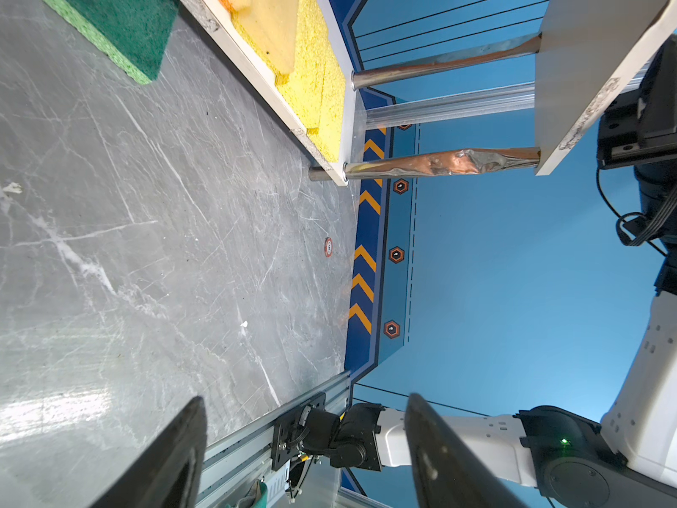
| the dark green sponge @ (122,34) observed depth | 17.5 cm |
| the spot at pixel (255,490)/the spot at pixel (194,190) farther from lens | the spot at pixel (255,490) |
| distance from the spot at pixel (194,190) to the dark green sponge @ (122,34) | 12.0 cm |
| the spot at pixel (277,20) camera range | 23.3 cm |
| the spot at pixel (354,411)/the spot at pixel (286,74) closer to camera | the spot at pixel (286,74) |
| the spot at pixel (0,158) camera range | 13.5 cm |
